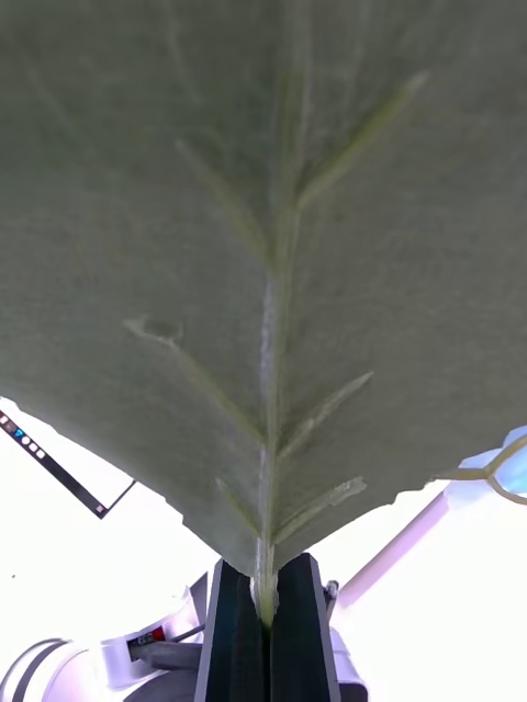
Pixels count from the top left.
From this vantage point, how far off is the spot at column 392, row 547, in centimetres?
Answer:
52.0 centimetres
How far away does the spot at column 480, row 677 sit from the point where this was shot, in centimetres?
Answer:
34.3 centimetres
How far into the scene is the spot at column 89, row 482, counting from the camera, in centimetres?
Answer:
183.7 centimetres
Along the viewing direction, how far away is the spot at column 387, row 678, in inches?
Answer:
15.8 inches
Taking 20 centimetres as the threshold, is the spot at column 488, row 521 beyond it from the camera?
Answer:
Yes
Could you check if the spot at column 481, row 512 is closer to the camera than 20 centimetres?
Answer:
No
